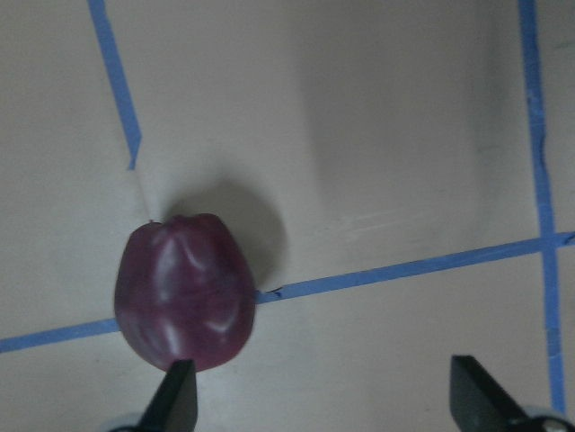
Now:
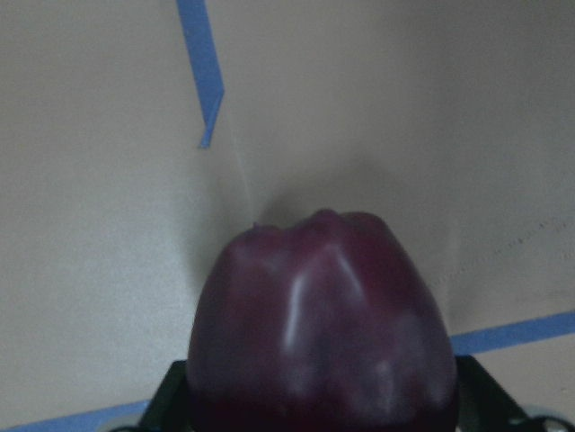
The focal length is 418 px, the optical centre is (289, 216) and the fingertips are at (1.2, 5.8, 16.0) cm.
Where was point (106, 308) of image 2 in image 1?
[78, 264]
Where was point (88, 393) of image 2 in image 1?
[69, 315]
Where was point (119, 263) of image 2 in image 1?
[84, 237]
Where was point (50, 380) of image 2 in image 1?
[46, 307]
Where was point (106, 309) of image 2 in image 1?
[78, 264]
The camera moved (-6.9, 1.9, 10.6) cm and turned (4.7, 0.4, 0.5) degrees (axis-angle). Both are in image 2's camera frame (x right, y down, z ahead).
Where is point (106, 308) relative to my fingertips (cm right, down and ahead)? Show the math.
Same point in image 1: (78, 264)
Lens distortion: small
With the camera's turn undone = (78, 264) rotated by (-4.7, -0.4, -0.5) degrees = (72, 301)
Disparity in x = 72 - 106 = -34 px
Pixels from centre = 72 - 289 = -217 px
Depth = (focal length * move right - pixels from centre * move ahead) / disparity = (418 * (-6.9) - (-217) * 10.6) / (-34) = (-2884.2 - (-2300.2)) / (-34) = -584 / (-34) = 17.2 cm
Right of the camera = (x - centre x) * depth / focal length = (106 - 289) * 17.2 / 418 = -7.5 cm
Down from the camera = (y - centre y) * depth / focal length = (308 - 216) * 17.2 / 418 = 3.8 cm
Offset = (right, down, depth) - fingertips = (-7.5, 3.8, 17.2) - (1.2, 5.8, 16.0) = (-8.7, -2.0, 1.2) cm
Is that point where the fingertips would close? no
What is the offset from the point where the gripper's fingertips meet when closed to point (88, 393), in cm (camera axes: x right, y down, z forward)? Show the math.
Same point in image 1: (69, 315)
Lens distortion: small
With the camera's turn undone = (69, 315) rotated by (-4.7, -0.4, -0.5) degrees = (61, 354)
Disparity in y = 354 - 393 = -39 px
Pixels from centre = 354 - 216 = 138 px
Depth = (focal length * move down - pixels from centre * move ahead) / disparity = (418 * 1.9 - 138 * 10.6) / (-39) = (794.2 - 1462.8) / (-39) = -668.6 / (-39) = 17.1 cm
Right of the camera = (x - centre x) * depth / focal length = (88 - 289) * 17.1 / 418 = -8.2 cm
Down from the camera = (y - centre y) * depth / focal length = (393 - 216) * 17.1 / 418 = 7.2 cm
Offset = (right, down, depth) - fingertips = (-8.2, 7.2, 17.1) - (1.2, 5.8, 16.0) = (-9.4, 1.4, 1.1) cm
Is that point where the fingertips would close? no
